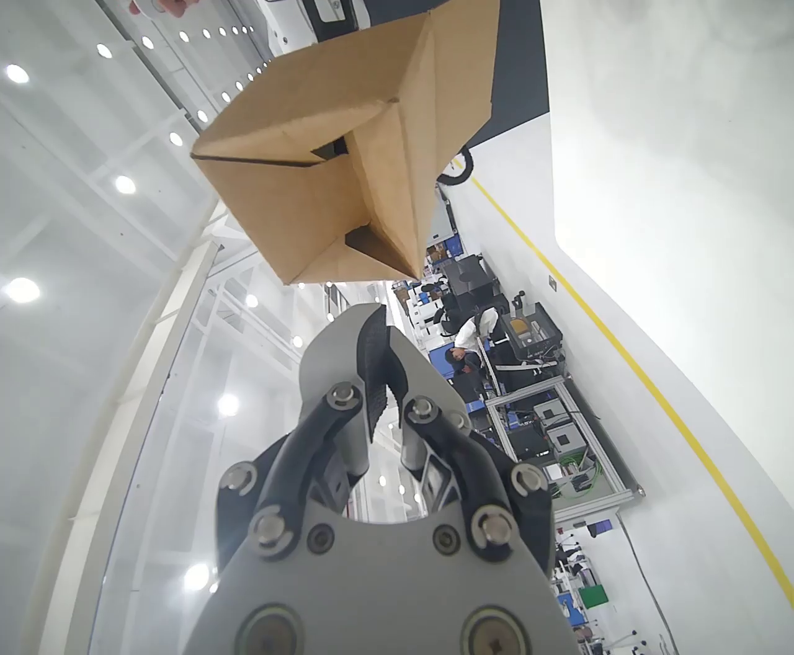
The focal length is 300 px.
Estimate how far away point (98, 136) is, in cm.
655.3
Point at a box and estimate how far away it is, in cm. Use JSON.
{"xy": [312, 196], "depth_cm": 13.2}
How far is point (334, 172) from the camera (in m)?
0.124
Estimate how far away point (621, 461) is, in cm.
248.9
